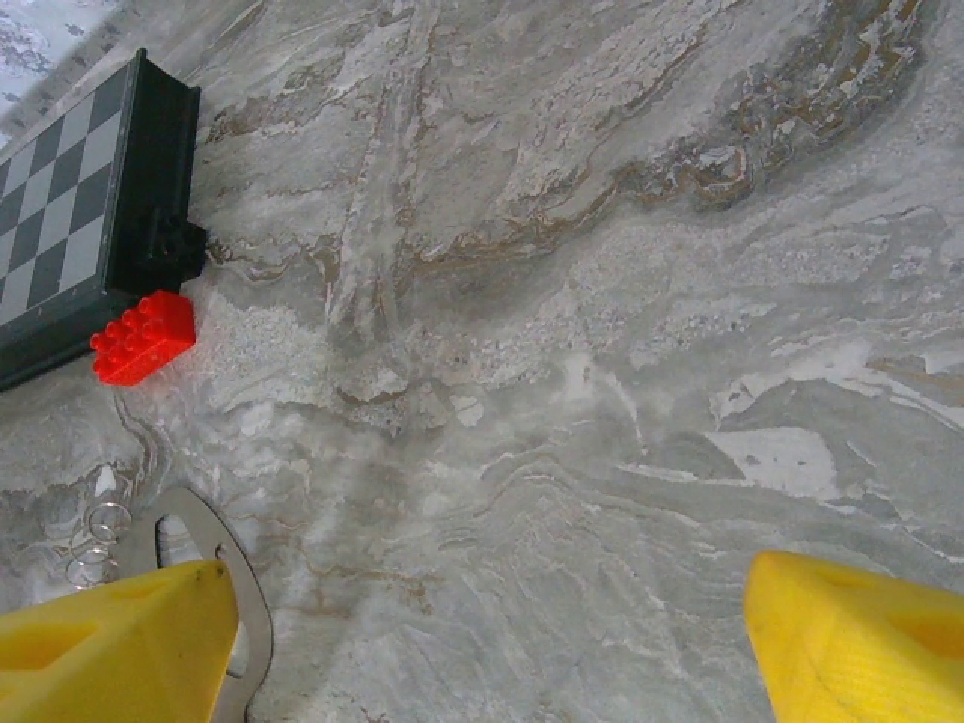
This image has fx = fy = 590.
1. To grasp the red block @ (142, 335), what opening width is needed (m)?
It's about 0.038 metres across.
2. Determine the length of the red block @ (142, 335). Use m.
0.068 metres or so.
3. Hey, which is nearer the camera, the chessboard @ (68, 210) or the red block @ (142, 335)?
Should be the red block.
